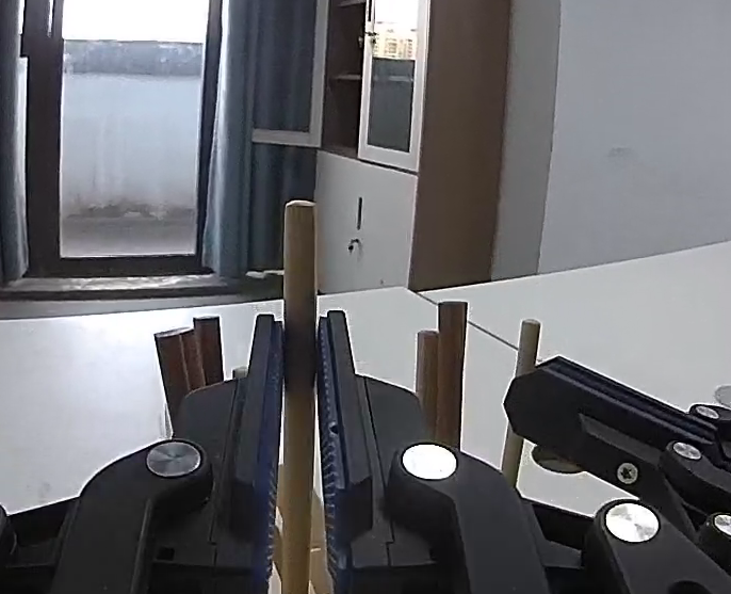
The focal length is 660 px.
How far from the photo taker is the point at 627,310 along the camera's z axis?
36.03 inches

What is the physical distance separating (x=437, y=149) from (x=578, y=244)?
628mm

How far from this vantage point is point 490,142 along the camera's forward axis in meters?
2.279

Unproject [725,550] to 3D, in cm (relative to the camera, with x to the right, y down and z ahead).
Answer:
(6.2, 4.6, 9.4)

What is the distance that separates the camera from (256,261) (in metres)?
3.099

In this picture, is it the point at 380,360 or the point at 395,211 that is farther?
the point at 395,211

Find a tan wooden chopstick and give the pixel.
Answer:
[295, 285]

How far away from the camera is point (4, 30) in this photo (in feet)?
7.531

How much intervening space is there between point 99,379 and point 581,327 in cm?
60.3

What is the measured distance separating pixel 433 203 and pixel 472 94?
1.335 feet

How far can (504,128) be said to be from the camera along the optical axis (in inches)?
89.98

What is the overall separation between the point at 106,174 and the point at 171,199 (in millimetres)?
349

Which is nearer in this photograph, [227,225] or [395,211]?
[395,211]

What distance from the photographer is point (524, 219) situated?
226.6cm

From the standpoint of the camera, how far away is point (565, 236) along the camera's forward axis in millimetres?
2251

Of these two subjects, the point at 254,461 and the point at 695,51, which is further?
the point at 695,51

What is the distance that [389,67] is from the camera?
2270 mm

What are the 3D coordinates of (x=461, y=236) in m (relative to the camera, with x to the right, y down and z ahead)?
(0.351, -0.214, 2.349)
